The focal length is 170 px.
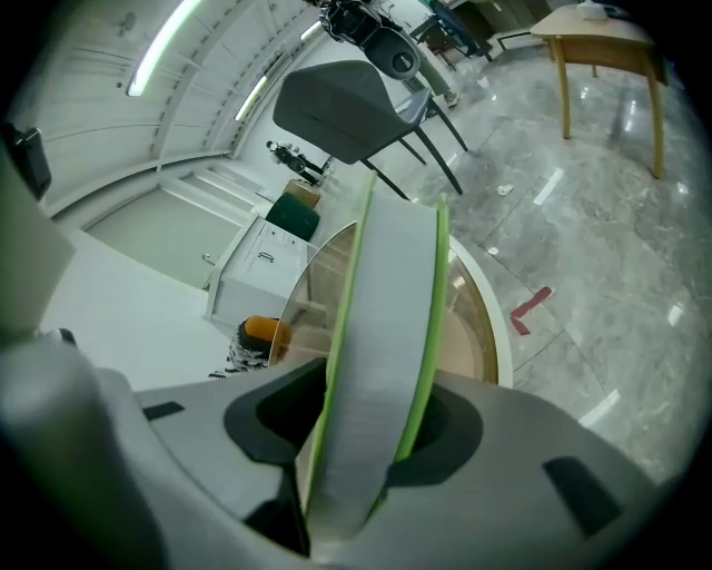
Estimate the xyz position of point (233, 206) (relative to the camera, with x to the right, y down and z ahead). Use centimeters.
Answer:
(-188.2, -111.3, 216.4)

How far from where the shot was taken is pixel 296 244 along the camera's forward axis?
65.22 inches

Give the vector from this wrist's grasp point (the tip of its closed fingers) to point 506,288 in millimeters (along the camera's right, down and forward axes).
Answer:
(480, -21, 316)

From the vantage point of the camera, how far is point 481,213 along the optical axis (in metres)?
0.56

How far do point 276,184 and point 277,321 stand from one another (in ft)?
16.17

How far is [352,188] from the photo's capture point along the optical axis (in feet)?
6.18

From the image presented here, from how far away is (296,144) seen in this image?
3.79m

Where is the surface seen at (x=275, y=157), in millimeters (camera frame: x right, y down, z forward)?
(-1745, -2653, 3039)

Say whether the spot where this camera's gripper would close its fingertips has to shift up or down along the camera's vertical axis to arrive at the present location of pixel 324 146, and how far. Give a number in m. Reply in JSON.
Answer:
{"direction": "up", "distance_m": 0.623}

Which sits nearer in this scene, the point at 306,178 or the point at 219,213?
the point at 219,213

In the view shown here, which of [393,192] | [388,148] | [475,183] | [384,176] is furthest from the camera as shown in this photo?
[388,148]

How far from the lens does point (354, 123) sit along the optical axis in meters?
0.46

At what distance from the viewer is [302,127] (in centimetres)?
50.4

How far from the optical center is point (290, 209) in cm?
199.9

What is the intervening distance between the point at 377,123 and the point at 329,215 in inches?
69.08

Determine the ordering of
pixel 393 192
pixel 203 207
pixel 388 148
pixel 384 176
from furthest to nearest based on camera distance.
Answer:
pixel 203 207 → pixel 388 148 → pixel 393 192 → pixel 384 176

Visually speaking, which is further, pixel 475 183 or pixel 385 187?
pixel 385 187

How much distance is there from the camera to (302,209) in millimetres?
2127

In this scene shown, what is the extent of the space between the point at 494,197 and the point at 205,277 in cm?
221.2

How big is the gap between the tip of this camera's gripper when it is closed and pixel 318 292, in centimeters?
37.8

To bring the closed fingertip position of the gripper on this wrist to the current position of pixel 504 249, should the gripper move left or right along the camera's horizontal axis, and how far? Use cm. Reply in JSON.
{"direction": "right", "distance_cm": 51.0}

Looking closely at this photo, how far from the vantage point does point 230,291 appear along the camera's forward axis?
36.10 inches

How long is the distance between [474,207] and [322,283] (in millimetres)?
679

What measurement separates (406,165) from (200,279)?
2.08 meters

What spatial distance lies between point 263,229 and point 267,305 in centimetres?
79.1

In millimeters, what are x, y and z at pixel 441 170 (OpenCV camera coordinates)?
(494, -618, 813)

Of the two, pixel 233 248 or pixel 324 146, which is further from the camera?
pixel 233 248
